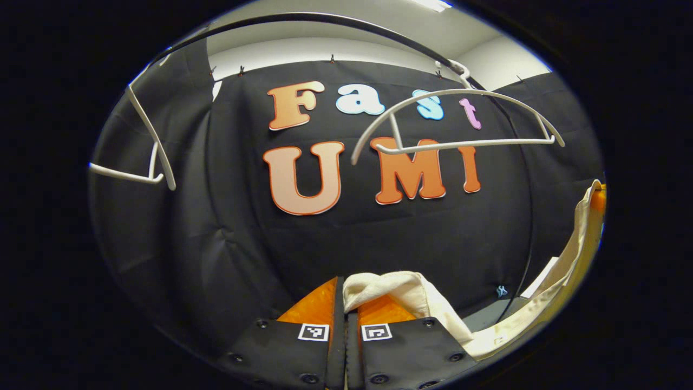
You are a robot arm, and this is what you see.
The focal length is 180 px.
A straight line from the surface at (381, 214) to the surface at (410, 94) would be 69 centimetres long.
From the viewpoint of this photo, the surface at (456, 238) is 67 centimetres away.
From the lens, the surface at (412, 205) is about 68 centimetres away.
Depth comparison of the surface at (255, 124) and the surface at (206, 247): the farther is the surface at (255, 124).
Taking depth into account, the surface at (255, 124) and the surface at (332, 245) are 69 centimetres apart.
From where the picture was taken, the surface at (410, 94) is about 68 centimetres away.
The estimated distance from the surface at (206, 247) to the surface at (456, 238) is 109 centimetres.
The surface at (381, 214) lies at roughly 68 centimetres from the camera.
